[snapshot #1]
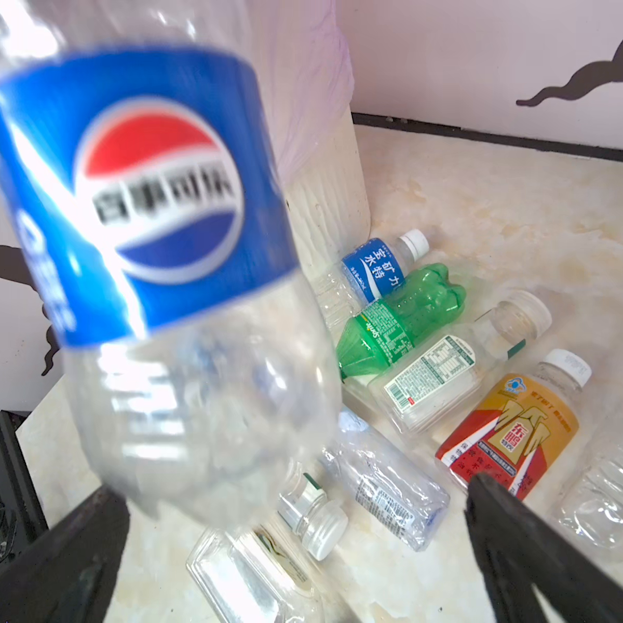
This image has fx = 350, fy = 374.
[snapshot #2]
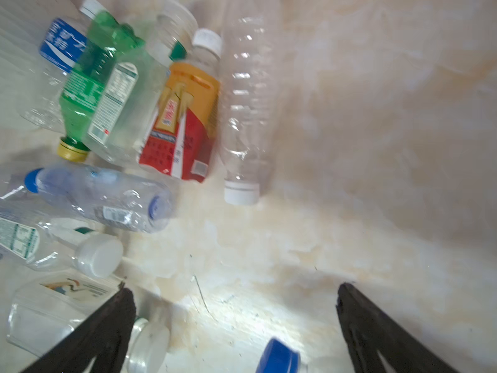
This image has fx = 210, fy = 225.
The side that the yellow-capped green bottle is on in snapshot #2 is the left.
